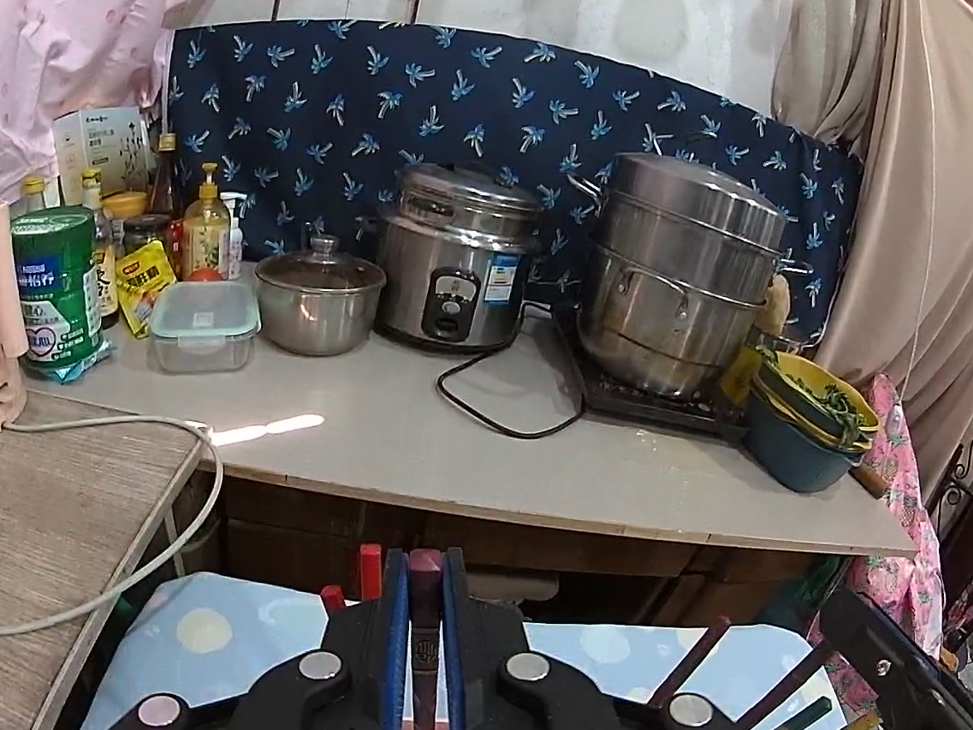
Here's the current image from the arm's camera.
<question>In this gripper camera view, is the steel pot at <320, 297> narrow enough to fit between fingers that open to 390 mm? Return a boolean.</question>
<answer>True</answer>
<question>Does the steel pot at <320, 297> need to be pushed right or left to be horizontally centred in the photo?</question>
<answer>Right.</answer>
